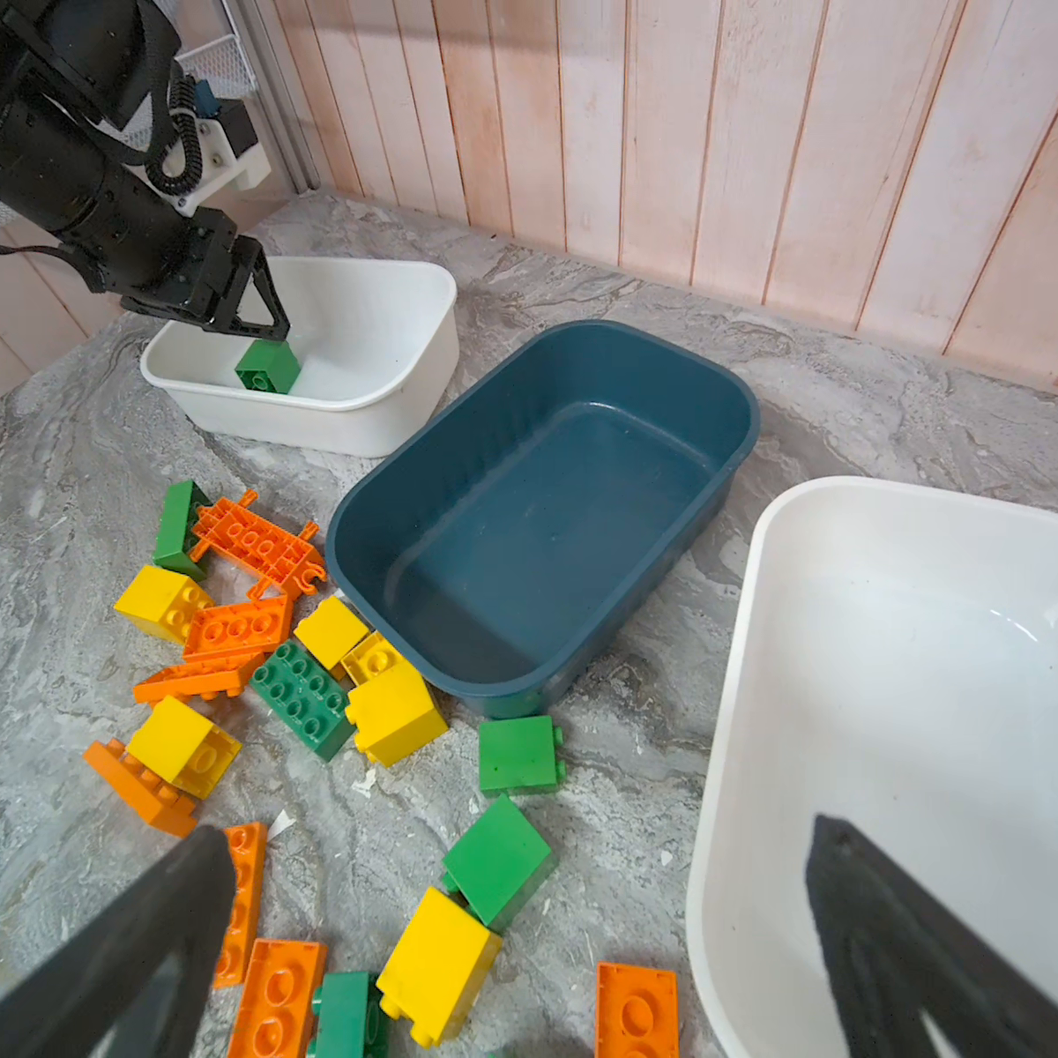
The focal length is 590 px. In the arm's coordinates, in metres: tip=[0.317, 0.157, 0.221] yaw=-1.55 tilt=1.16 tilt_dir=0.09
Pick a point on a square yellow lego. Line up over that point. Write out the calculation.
Square yellow lego: pixel (181, 747)
Where the gripper would land: (585, 968)
Offset right in the image ≈ -0.202 m
Offset up in the image ≈ 0.091 m
Image right, in the arm's axes = (cos(yaw), sin(yaw)) = (cos(-1.55), sin(-1.55)) = (0.021, -1.000)
Image up, in the arm's axes = (-sin(yaw), cos(yaw)) = (1.000, 0.021)
Move = offset right × image right + offset up × image up = -0.202 × (0.021, -1.000) + 0.091 × (1.000, 0.021) = (0.087, 0.204) m
Target = tip + move = (0.317, 0.157) + (0.087, 0.204) = (0.404, 0.361) m
Distance to move = √(0.087² + 0.204²) = 0.222 m
Lined up before the move (within 0.02 m)? 0.222 ≥ 0.02, so no
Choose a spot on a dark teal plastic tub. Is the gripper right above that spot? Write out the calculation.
Dark teal plastic tub: pixel (510, 534)
Where the gripper would land: (585, 968)
Offset right in the image ≈ -0.030 m
Offset up in the image ≈ 0.217 m
Image right, in the arm's axes = (cos(yaw), sin(yaw)) = (cos(-1.55), sin(-1.55)) = (0.021, -1.000)
Image up, in the arm's axes = (-sin(yaw), cos(yaw)) = (1.000, 0.021)
Move = offset right × image right + offset up × image up = -0.030 × (0.021, -1.000) + 0.217 × (1.000, 0.021) = (0.216, 0.035) m
Target = tip + move = (0.317, 0.157) + (0.216, 0.035) = (0.533, 0.192) m
Distance to move = √(0.216² + 0.035²) = 0.219 m
Lined up (within 0.02 m)? 0.219 ≥ 0.02, so no
